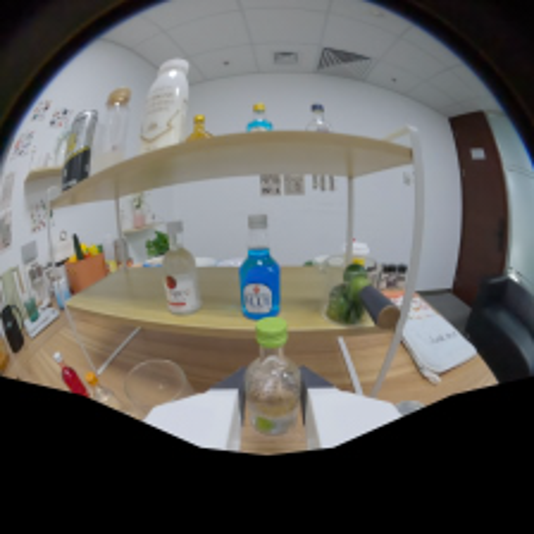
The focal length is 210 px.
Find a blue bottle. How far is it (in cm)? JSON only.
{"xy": [258, 272], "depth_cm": 18.5}
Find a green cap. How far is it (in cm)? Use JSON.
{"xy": [270, 332], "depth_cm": 9.8}
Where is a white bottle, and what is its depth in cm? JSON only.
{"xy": [165, 108], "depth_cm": 14.1}
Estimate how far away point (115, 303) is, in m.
0.228
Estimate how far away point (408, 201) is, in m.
1.771
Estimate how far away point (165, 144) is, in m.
0.156
